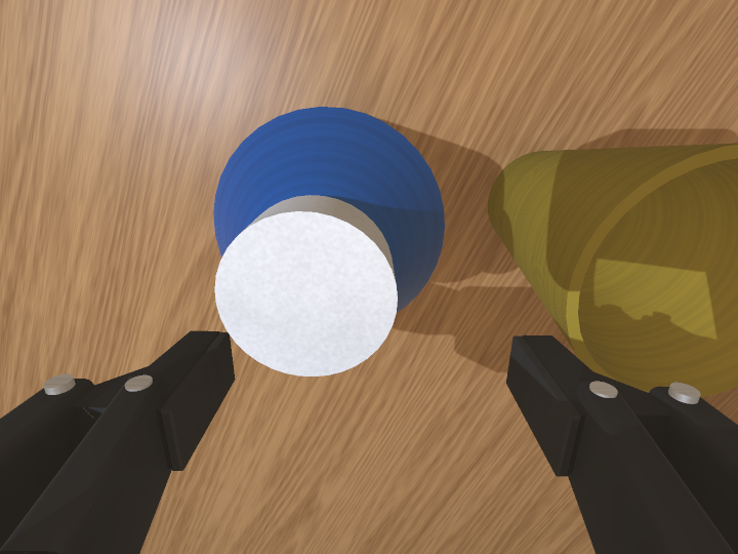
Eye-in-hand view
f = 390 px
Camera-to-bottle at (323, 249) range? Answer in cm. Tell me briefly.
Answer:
6.2 centimeters.
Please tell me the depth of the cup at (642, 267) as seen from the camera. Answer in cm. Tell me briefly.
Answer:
That's 15.1 centimeters.
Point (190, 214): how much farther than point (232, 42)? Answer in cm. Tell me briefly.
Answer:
2.9 centimeters more distance.
